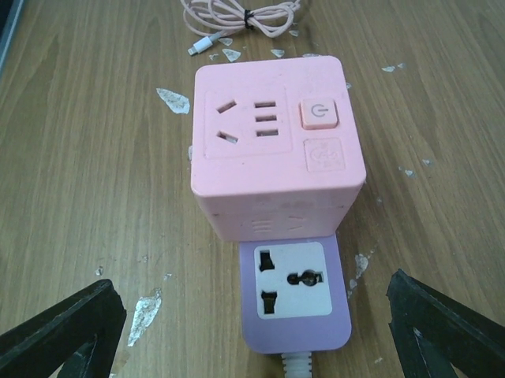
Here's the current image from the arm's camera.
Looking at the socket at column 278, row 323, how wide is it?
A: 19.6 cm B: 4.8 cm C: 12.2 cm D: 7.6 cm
B: 4.8 cm
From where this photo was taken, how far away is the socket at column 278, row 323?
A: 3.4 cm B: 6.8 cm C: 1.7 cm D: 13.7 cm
D: 13.7 cm
